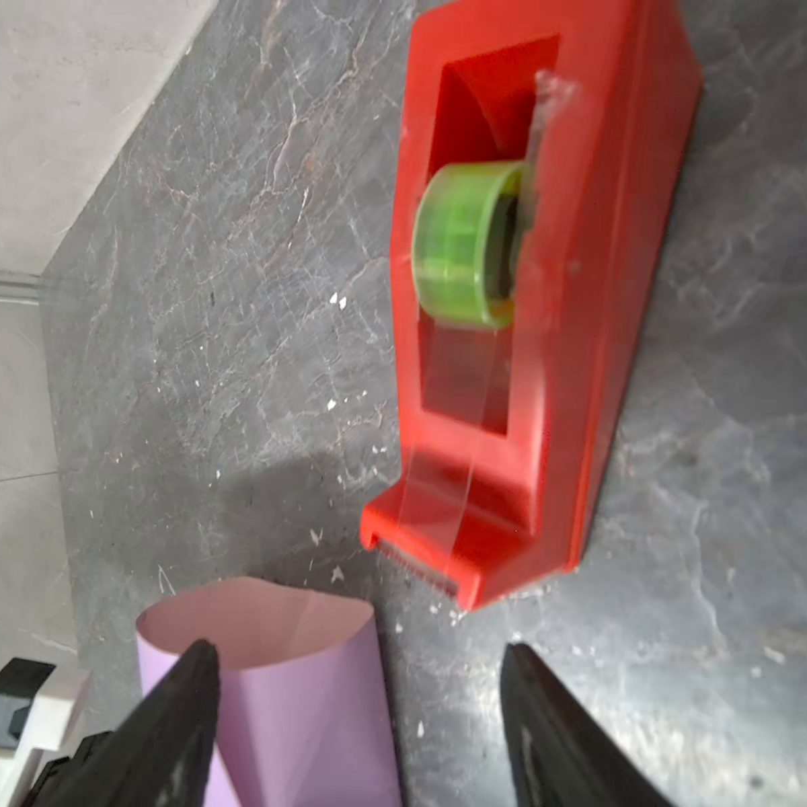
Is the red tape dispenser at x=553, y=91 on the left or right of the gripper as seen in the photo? Right for the red tape dispenser at x=553, y=91.
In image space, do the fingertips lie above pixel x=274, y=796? Yes.
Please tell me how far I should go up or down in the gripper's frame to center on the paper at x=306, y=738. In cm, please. The gripper should go 11.4 cm down.
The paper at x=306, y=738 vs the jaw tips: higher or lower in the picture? In the picture, the paper at x=306, y=738 appears lower than the jaw tips.
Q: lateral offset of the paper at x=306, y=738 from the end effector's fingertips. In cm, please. About 2.2 cm left, I think.
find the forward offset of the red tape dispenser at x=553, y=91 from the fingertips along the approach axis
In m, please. 0.052 m from the fingertips.
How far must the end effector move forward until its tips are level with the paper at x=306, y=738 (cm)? The paper at x=306, y=738 is 4.8 cm ahead.
